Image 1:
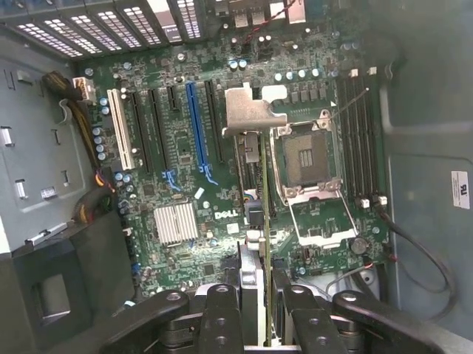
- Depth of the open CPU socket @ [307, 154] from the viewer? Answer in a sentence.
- Relative to the camera, the open CPU socket @ [307, 154] sits at a depth of 0.330 meters.
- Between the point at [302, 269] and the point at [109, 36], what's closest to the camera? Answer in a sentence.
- Measured from the camera, the closer of the point at [302, 269] and the point at [109, 36] is the point at [109, 36].
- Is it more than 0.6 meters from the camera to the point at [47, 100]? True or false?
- False.
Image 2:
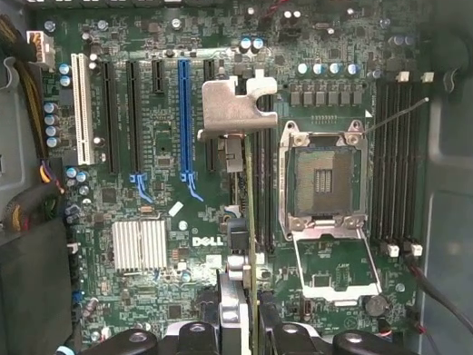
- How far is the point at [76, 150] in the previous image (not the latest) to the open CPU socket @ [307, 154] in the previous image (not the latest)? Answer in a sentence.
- The 3D distance between the point at [76, 150] in the previous image (not the latest) and the open CPU socket @ [307, 154] in the previous image (not the latest) comes to 0.246 meters.
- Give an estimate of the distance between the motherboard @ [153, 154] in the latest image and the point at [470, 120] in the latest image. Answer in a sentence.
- The motherboard @ [153, 154] in the latest image and the point at [470, 120] in the latest image are 0.245 meters apart.
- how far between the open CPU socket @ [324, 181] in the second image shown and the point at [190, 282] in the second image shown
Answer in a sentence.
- The distance of the open CPU socket @ [324, 181] in the second image shown from the point at [190, 282] in the second image shown is about 0.146 meters.
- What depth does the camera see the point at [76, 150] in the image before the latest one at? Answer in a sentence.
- The distance between the lens and the point at [76, 150] in the image before the latest one is 0.293 meters.
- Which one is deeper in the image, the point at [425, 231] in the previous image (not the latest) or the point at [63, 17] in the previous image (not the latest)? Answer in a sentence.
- Of the point at [63, 17] in the previous image (not the latest) and the point at [425, 231] in the previous image (not the latest), the more remote from the camera is the point at [425, 231] in the previous image (not the latest).
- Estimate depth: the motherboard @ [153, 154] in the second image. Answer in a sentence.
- Seen from the camera, the motherboard @ [153, 154] in the second image lies at a depth of 0.295 meters.
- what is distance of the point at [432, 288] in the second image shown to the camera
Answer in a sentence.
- The point at [432, 288] in the second image shown lies at roughly 0.286 meters from the camera.
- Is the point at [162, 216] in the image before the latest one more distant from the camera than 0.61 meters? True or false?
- False.
